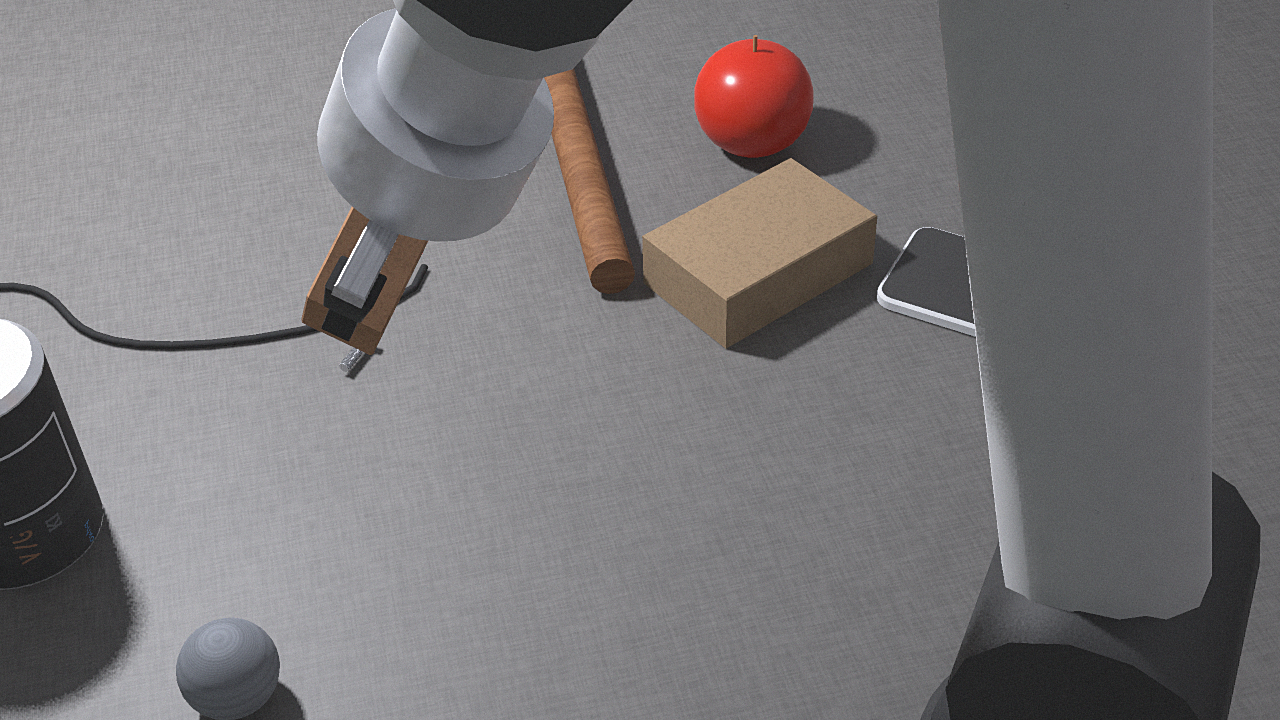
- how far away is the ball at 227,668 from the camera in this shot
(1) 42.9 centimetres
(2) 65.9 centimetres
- (2) 65.9 centimetres
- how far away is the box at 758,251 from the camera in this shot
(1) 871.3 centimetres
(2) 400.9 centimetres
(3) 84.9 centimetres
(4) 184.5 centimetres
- (3) 84.9 centimetres
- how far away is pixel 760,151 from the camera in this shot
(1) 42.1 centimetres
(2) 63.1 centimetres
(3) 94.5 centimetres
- (3) 94.5 centimetres
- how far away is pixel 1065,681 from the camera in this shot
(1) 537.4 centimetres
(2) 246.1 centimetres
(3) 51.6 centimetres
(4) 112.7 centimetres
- (3) 51.6 centimetres
